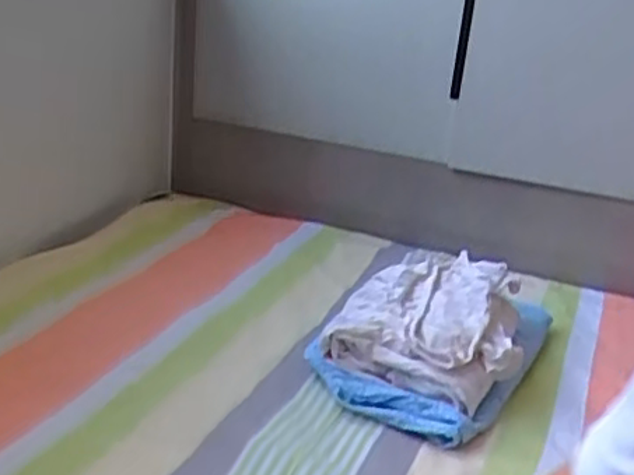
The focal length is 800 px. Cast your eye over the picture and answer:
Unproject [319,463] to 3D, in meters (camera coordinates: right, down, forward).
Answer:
(0.003, 0.215, 0.764)

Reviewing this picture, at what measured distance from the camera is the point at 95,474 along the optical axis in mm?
714

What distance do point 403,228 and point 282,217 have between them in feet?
0.695

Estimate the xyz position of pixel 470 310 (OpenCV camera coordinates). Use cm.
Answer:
(17.0, 8.1, 88.8)

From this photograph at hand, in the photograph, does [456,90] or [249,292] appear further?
[456,90]

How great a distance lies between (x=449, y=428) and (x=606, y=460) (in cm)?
50.5

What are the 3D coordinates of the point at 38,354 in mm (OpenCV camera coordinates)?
(-322, 135, 917)

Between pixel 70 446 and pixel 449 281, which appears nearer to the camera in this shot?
pixel 70 446

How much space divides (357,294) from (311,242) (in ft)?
1.055

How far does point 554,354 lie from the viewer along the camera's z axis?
100.0cm

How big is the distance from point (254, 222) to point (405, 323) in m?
0.526

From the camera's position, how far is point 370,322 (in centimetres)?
88.4

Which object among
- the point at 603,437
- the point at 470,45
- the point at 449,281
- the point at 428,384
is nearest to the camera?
the point at 603,437

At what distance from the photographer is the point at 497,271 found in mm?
979

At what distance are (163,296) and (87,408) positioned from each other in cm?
40.4

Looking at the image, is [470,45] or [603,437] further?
[470,45]

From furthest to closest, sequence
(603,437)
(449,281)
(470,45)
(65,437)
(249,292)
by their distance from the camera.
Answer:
(470,45) → (249,292) → (449,281) → (65,437) → (603,437)

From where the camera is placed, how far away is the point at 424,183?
4.199ft

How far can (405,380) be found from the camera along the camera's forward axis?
2.795 feet

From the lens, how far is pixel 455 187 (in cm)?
127.3

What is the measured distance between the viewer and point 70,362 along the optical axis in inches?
38.64

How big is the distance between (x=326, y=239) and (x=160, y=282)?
27.1 centimetres

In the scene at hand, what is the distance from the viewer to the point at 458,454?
79.0 centimetres
